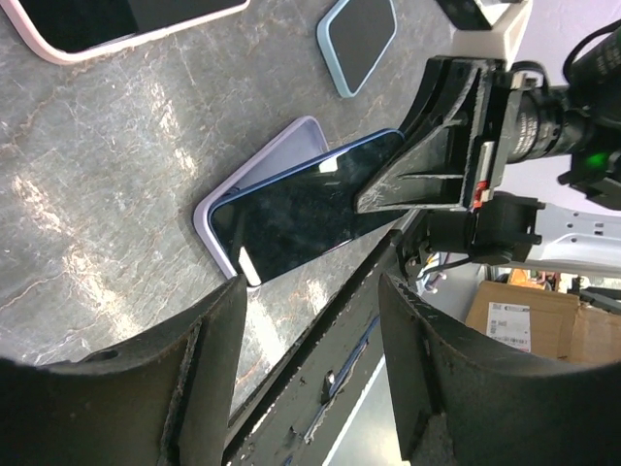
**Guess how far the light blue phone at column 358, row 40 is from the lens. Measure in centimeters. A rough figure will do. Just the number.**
38

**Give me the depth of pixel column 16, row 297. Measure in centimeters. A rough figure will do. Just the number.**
17

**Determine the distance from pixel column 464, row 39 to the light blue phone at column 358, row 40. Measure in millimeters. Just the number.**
141

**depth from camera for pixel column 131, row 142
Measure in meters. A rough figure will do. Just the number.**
0.21

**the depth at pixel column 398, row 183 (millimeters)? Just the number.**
273

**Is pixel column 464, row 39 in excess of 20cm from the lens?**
Yes.

